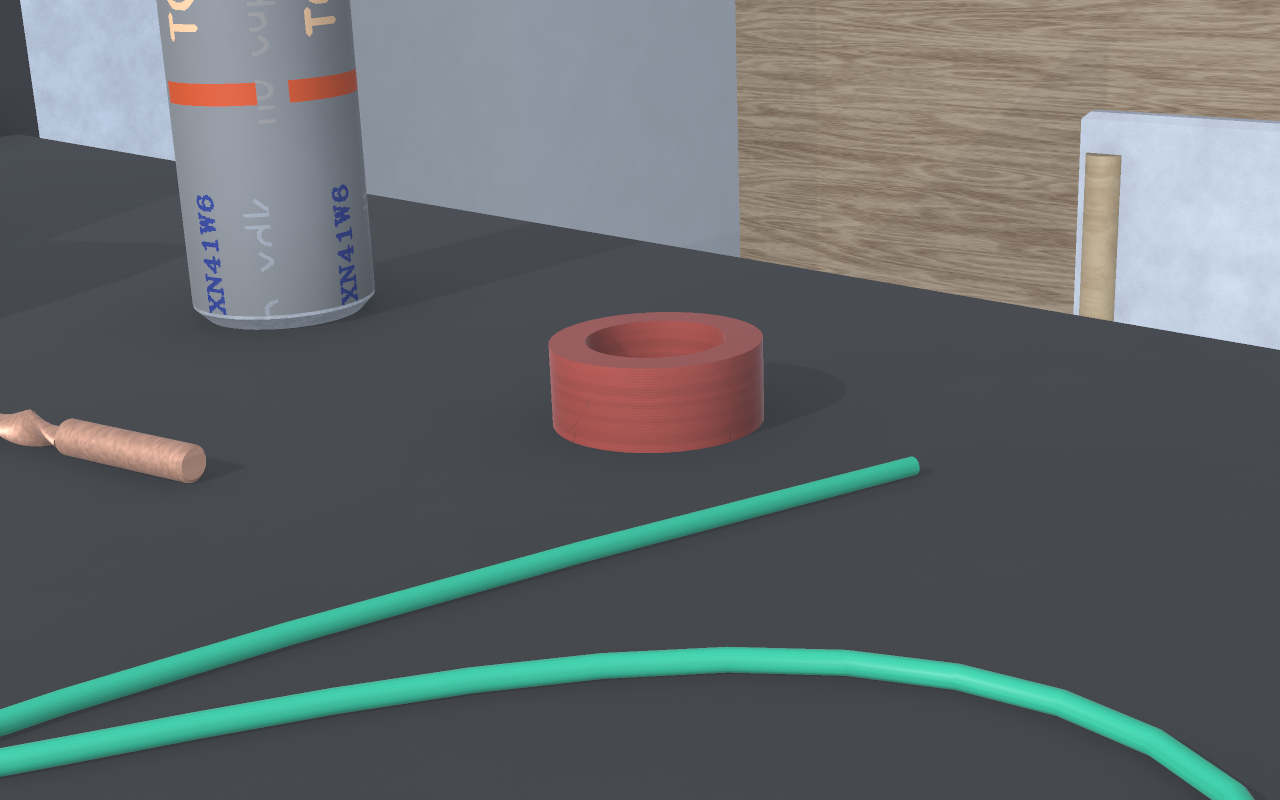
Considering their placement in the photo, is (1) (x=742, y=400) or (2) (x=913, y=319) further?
(2) (x=913, y=319)

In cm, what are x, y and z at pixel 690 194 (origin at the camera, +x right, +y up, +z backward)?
(9.6, 39.1, -316.4)

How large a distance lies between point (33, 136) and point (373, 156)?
2.283m

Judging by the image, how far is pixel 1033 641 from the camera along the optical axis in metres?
0.265

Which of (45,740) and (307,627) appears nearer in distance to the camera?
(45,740)

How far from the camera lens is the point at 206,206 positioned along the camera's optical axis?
0.464m

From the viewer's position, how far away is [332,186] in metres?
0.468

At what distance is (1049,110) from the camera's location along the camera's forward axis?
11.293 ft

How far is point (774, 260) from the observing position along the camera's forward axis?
4.029 meters

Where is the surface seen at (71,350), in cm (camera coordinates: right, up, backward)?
(-15.7, 1.4, -46.1)

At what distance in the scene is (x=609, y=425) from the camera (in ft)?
1.181

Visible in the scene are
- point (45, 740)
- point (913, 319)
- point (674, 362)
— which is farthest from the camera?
point (913, 319)

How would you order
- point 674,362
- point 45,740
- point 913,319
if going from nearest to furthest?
point 45,740 → point 674,362 → point 913,319

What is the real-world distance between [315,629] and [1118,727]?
12.7 centimetres

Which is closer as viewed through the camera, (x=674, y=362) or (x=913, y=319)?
(x=674, y=362)

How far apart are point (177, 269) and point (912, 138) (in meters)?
3.259

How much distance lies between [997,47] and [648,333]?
326.4cm

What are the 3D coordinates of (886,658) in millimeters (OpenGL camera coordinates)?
(37, -39, -252)

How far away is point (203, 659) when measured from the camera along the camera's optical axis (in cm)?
26.3

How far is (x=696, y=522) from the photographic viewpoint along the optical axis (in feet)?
1.023

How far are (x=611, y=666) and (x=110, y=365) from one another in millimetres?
238

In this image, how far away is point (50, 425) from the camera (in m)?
0.373
